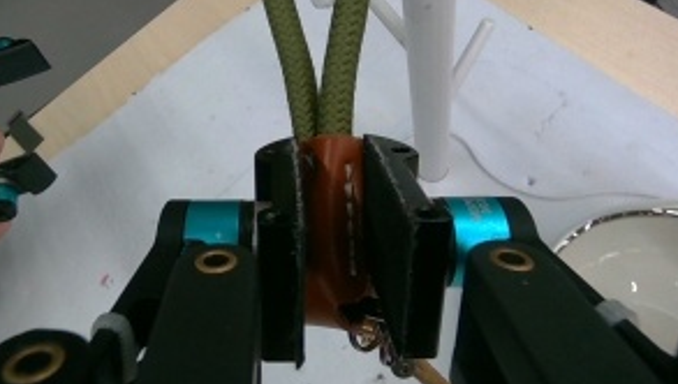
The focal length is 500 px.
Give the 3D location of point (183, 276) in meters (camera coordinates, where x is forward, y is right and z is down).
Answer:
(0.065, -0.020, 0.011)

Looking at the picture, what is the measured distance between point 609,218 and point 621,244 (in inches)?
0.90

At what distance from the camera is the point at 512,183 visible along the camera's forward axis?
1.073 feet

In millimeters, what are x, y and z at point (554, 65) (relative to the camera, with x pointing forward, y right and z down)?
(365, 149, -89)

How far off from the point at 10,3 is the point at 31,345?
5.943 ft

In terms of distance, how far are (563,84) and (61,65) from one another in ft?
4.399

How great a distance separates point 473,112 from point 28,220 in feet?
1.183

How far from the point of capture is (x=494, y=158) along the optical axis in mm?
347

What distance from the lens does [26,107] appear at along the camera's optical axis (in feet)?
4.144

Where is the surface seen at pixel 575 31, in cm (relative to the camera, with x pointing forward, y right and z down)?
(38.9, 17.4, -12.0)

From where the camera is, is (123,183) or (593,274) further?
(123,183)

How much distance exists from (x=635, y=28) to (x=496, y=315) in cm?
39.7

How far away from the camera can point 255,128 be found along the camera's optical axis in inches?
15.24

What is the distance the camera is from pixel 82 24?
1338 mm

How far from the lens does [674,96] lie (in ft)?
1.171

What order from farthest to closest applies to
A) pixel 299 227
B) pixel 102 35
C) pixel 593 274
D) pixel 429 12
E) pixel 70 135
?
1. pixel 102 35
2. pixel 70 135
3. pixel 593 274
4. pixel 429 12
5. pixel 299 227

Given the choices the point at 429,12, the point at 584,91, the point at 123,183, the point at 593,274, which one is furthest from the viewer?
the point at 123,183

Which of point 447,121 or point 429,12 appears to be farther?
point 447,121

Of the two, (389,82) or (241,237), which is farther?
(389,82)

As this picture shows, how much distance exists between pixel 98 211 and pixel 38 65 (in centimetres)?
12.8

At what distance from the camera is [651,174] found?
324mm

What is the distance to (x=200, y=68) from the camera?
1.377 feet

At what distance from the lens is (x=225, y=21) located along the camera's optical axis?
454mm
